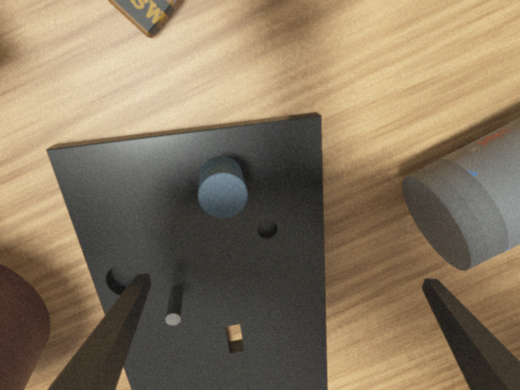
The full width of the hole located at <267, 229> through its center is 0.9 centimeters.
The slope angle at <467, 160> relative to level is 82°.
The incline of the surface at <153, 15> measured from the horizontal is 0°.
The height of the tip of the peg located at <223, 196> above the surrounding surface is 2.1 centimeters.
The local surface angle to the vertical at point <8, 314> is 3°.
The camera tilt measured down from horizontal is 66°.
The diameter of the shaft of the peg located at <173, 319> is 0.6 centimeters.
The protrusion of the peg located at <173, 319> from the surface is 1.9 centimeters.
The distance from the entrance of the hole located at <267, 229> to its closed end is 0.4 centimeters.
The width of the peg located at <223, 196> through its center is 1.7 centimeters.
